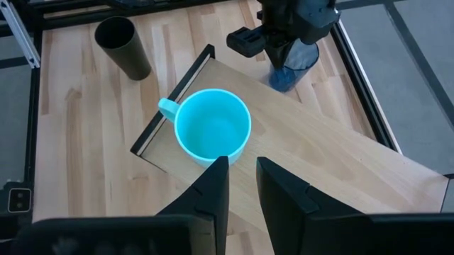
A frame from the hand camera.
### hand lined up w/ the mug @ (212, 127) to within 2 inches? Reply YES or NO.
NO

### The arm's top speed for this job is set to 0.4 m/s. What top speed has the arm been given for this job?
0.4 m/s

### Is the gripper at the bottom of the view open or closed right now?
It is open, with a gap between its two black fingers.

### From the tips of the fingers, how far forward along the approach axis is the mug @ (212, 127)? [inches] Just the number.
8.6

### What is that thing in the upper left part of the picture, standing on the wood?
It is a dark, cylindrical cup or tumbler.

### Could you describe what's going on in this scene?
A camera looks down past black gripper fingers at a light wooden work surface with a dark frame around it. Several drinking vessels are spread about, and a raised wooden board with a black edge sits at an angle. Another black mechanical part reaches in from the top of the view.

